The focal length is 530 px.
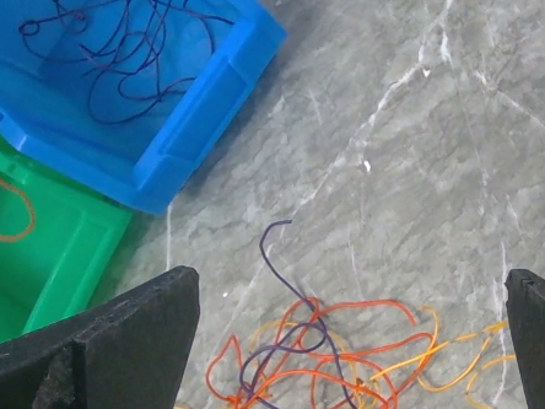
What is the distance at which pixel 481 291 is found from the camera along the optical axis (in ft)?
0.95

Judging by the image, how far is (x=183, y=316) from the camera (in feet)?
0.47

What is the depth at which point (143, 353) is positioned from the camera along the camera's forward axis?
0.12 meters

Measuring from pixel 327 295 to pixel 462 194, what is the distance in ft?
0.35

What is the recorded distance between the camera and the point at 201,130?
0.36m

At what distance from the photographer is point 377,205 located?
1.091 feet

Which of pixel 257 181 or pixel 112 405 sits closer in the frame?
pixel 112 405

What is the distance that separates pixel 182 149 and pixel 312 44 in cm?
11.9

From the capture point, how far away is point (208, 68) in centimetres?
35.0

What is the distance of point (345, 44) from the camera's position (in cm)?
37.1

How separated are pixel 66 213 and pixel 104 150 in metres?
0.09

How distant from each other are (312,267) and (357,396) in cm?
8.4

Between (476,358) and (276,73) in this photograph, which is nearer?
(476,358)

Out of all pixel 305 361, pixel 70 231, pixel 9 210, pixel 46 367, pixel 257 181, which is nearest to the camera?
pixel 46 367

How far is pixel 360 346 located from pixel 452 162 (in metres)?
0.13

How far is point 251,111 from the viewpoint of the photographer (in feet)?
1.30

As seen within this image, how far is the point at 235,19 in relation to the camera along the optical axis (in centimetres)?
37.5

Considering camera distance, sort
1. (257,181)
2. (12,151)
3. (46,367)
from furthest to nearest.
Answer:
(12,151)
(257,181)
(46,367)

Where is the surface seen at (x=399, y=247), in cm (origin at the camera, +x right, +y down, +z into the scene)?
(7.8, 2.6, 32.0)

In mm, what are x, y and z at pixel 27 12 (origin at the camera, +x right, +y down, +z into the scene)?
(-198, -158, 482)

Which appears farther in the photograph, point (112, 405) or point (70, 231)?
point (70, 231)

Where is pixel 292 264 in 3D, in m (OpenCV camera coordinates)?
(0.014, 0.039, 0.352)

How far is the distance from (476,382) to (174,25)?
1.141 feet
